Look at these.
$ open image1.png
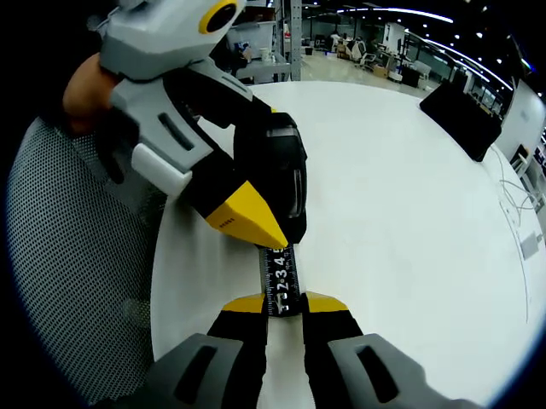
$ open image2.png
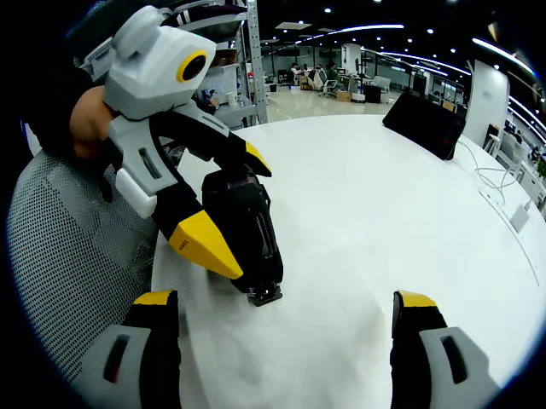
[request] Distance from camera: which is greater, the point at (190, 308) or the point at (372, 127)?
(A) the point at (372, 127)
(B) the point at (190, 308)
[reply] A
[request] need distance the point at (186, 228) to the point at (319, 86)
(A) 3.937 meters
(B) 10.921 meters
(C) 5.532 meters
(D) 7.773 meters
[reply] C
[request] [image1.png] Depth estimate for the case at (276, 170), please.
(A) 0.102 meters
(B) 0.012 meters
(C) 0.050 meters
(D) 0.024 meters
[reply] A
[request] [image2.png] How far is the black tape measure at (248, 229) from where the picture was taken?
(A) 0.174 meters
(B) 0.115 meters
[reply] B
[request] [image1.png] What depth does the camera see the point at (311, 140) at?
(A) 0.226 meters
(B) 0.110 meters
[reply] A
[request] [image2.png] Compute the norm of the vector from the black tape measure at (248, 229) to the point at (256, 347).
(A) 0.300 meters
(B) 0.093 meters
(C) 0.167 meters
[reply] B
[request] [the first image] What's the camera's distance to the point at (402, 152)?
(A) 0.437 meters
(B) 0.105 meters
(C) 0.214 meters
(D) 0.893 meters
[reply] C
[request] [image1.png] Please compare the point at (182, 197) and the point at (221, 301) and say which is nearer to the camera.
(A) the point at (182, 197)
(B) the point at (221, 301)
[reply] B
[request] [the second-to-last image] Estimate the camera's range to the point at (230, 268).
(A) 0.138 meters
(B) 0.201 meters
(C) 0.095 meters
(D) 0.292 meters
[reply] A
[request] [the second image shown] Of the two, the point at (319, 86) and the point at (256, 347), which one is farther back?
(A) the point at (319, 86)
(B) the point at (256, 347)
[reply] A
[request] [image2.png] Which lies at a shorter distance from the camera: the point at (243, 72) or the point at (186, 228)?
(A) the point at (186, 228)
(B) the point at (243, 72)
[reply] A
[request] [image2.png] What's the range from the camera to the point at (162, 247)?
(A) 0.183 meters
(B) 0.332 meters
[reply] A
